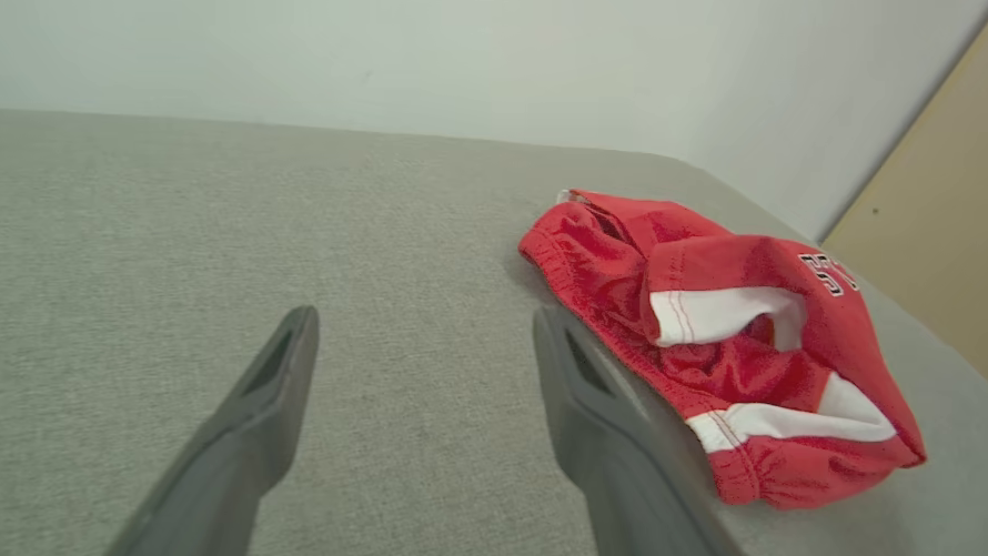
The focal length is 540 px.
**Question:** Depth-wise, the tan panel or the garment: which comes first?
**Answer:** The garment.

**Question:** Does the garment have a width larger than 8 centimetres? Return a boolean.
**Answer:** True

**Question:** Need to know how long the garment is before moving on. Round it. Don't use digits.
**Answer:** Nineteen centimetres.

